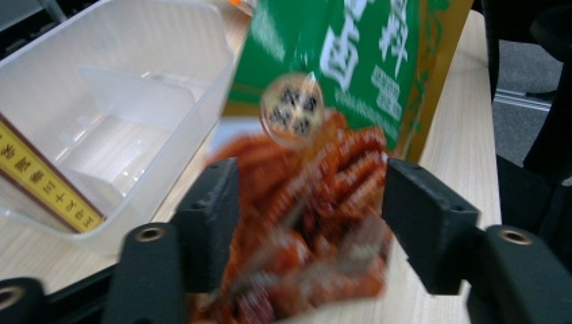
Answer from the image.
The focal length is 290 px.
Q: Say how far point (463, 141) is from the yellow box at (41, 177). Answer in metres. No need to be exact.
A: about 0.34 metres
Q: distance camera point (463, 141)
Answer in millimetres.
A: about 286 millimetres
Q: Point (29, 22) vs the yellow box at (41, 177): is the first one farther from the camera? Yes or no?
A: yes
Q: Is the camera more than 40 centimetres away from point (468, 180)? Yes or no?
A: no
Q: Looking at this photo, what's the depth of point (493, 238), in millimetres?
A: about 64 millimetres
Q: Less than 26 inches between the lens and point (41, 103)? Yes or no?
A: yes
